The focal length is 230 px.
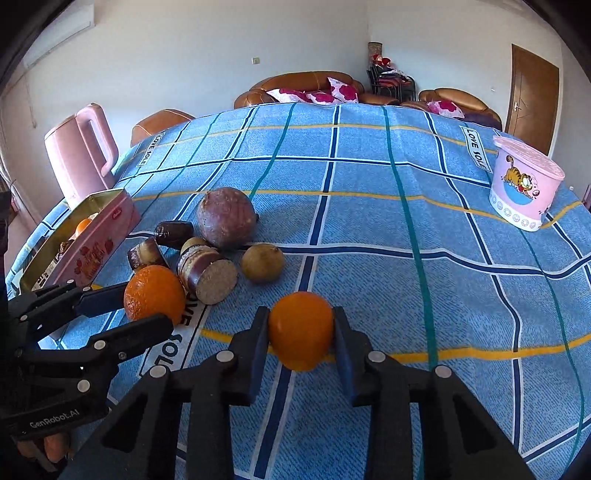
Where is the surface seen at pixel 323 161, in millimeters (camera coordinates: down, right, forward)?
(-117, 31, 268)

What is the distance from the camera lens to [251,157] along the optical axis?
11.50 inches

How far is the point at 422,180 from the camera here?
8.77 inches

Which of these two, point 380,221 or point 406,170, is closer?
point 380,221

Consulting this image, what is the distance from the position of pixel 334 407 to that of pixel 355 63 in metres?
4.261

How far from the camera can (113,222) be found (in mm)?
196

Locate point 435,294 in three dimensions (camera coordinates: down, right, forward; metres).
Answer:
(0.025, 0.086, 0.122)

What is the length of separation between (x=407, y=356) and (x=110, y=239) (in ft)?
0.983

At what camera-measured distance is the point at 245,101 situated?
1951 millimetres

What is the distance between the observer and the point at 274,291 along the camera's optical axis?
14.8cm

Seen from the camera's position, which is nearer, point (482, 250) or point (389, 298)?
point (389, 298)

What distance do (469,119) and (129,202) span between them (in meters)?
3.459

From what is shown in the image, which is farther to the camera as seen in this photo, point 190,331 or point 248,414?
point 190,331

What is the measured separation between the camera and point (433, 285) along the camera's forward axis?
127 millimetres

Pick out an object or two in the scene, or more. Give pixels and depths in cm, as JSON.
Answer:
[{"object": "blue plaid cloth", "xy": [369, 207], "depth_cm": 19.7}]

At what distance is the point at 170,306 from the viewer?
0.394 ft

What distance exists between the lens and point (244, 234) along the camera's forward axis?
16.3 cm

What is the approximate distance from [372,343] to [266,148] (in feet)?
0.930
